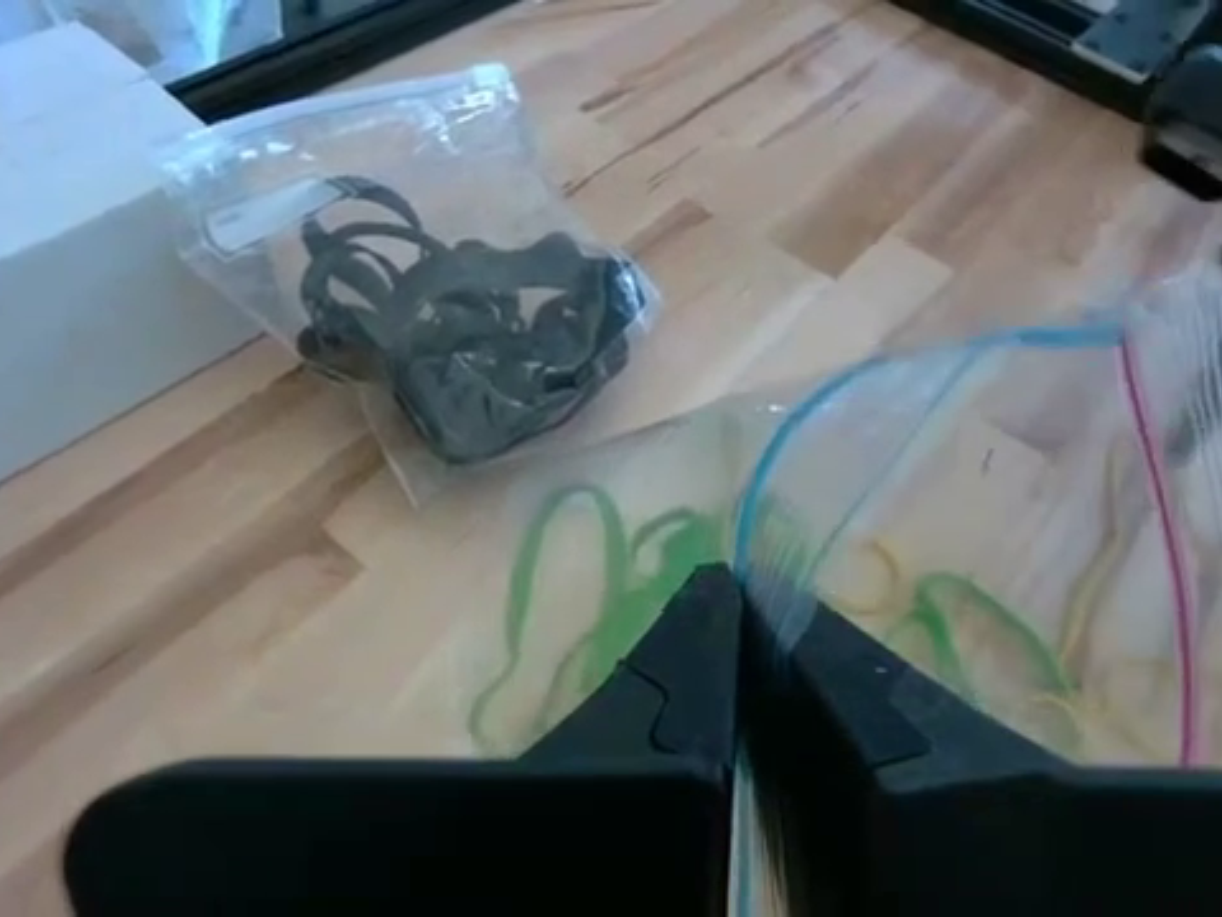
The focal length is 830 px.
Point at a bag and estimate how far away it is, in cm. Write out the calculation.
Position in the image: (383, 227)
Edges: (303, 100), (531, 438)
Span in pixels = √((531 - 303)² + (438 - 100)²) = 408 px
Actual span ≈ 14.9 cm
Depth = focal length · actual span / span in pixels = 830 · 14.9 / 408 = 30.3 cm
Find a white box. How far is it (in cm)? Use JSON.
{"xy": [19, 314], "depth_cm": 24.8}
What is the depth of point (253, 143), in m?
0.280
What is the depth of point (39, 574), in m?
0.263
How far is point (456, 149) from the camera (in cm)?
32.9
